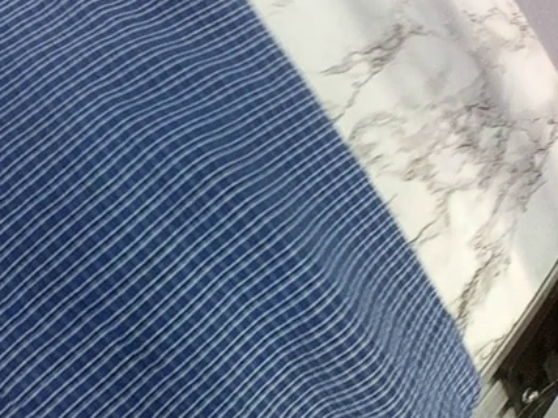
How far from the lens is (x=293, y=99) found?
0.755ft

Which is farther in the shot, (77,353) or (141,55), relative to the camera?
(141,55)

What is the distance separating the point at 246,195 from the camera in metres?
0.207

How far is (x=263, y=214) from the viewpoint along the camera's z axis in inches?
8.17

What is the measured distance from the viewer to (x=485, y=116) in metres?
0.296

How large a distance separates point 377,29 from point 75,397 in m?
0.272

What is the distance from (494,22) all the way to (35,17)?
0.345 meters

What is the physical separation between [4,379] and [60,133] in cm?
11.2

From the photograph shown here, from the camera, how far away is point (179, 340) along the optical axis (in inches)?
7.40

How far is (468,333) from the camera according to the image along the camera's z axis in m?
0.258

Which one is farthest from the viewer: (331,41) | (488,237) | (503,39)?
(503,39)

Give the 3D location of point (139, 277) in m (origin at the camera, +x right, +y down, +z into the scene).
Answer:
(-0.062, 0.030, 0.187)

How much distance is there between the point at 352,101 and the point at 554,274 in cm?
21.9

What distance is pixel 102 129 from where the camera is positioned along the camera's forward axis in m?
0.188

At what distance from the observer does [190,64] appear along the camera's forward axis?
21.1cm

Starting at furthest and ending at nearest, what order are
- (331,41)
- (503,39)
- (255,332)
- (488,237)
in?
(503,39), (488,237), (331,41), (255,332)

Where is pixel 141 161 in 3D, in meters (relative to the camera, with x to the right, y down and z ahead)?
(-0.062, -0.022, 0.192)

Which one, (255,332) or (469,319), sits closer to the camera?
(255,332)

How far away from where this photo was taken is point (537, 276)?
0.964 feet

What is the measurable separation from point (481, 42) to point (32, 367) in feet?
1.211

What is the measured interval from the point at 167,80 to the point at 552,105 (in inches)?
13.06

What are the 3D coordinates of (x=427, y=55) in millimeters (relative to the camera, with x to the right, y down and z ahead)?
(104, -107, 283)

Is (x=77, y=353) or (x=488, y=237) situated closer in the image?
(x=77, y=353)
